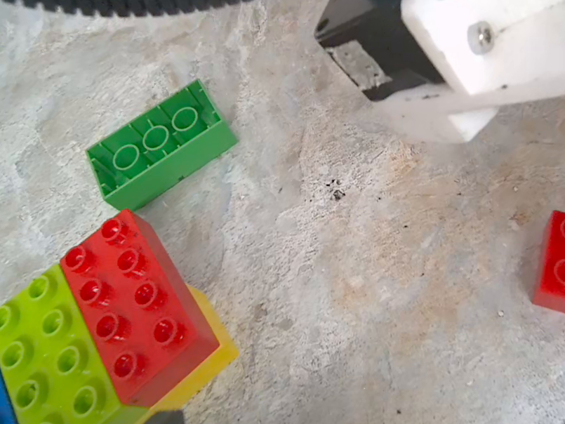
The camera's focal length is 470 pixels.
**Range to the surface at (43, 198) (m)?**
Maybe 0.274 m.

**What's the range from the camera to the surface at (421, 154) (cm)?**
Depth: 21.3 cm.

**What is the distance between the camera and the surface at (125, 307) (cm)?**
Somewhere near 19.1 cm.

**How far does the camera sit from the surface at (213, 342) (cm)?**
That's 18.8 cm.

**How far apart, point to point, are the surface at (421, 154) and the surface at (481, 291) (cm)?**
About 6.5 cm apart.

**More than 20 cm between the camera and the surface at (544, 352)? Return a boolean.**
false

